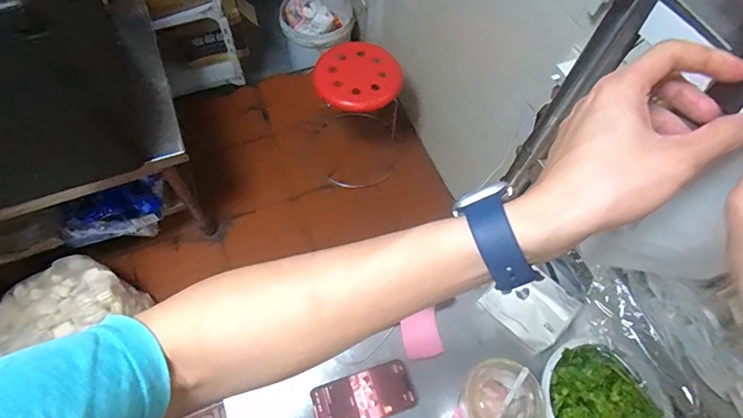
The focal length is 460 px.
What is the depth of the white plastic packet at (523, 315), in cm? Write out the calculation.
Edge pixels: (491, 285), (555, 342)
Physical size ≈ 13.1 cm
Size in pixels = sqrt((555 - 491)^2 + (342 - 285)^2) = 86 px
Depth = focal length * physical size / size in pixels = 460 * 13.1 / 86 = 70.1 cm
